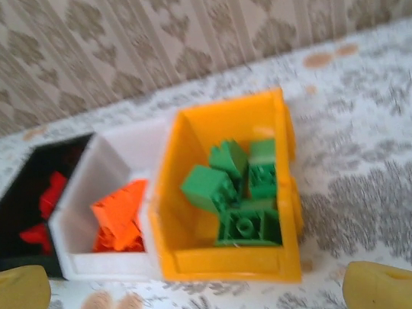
how far away is pixel column 131, row 141 from pixel column 150, row 146
Use m. A rough figure will do.
Answer: 0.03m
What distance is the yellow-orange bin seen at column 229, row 264 from the camera at (m)? A rough figure will do.
Answer: 0.24m
depth of pixel column 131, row 141
Use m. A rough figure will do.
Answer: 0.38m
Measure how far the yellow-orange bin seen at column 229, row 264 and pixel column 282, row 12 are from each other. Use m. A rough figure will do.
Answer: 0.39m
